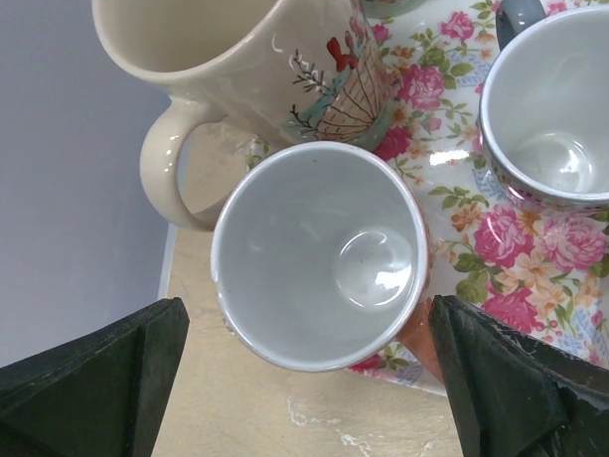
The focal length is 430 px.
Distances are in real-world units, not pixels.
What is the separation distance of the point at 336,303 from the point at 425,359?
5.5cm

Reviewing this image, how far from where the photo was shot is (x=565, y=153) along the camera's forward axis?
0.21 m

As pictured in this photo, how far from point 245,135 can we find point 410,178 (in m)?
0.12

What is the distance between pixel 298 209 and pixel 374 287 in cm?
7.3

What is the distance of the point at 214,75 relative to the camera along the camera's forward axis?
139 millimetres

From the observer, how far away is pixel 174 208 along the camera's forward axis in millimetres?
166

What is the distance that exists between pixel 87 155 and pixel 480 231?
0.25 m

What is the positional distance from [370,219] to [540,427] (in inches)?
6.40

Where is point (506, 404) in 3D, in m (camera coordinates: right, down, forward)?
(0.043, 0.038, 0.088)

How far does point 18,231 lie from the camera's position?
251mm

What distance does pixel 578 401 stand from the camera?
6.2cm

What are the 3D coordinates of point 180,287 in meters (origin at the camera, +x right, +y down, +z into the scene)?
(-0.086, 0.041, 0.302)

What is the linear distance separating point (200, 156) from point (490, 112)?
0.707 ft

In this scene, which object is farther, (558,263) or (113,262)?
(113,262)

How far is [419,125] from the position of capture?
0.807ft

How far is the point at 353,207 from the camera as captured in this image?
0.702 feet

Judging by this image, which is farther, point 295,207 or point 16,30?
point 16,30

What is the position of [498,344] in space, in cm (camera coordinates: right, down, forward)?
(4.4, 2.6, 9.3)

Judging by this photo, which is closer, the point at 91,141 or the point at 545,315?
the point at 545,315

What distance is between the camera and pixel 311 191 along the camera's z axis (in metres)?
0.19

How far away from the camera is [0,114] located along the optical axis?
240 millimetres

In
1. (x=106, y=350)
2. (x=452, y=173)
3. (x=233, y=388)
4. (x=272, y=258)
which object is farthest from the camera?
(x=233, y=388)

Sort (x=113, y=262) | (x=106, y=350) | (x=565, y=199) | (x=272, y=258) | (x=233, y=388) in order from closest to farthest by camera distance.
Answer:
(x=106, y=350) → (x=565, y=199) → (x=272, y=258) → (x=233, y=388) → (x=113, y=262)
